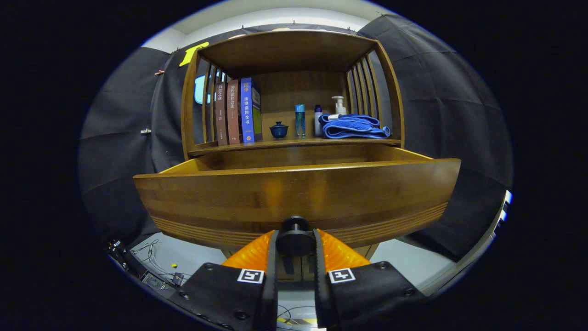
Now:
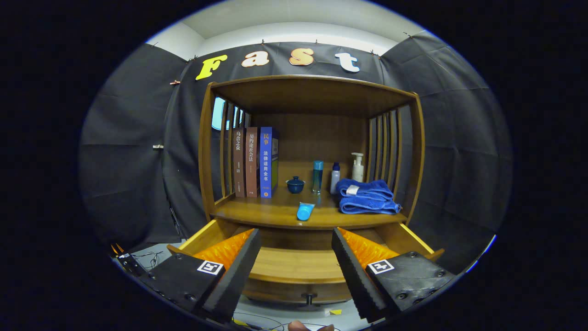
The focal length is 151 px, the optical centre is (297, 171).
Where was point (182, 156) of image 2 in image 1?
[169, 137]
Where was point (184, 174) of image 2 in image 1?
[173, 155]
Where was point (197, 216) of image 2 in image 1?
hidden
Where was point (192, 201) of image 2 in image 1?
hidden
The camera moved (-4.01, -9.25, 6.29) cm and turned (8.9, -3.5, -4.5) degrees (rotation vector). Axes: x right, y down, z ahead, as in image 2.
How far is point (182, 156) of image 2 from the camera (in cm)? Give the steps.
In image 1: (169, 137)
Lens distortion: too large to triangulate
Estimated depth ≈ 104.2 cm
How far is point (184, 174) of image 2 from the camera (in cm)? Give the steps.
In image 1: (173, 155)
Lens distortion: too large to triangulate
Estimated depth ≈ 108.2 cm
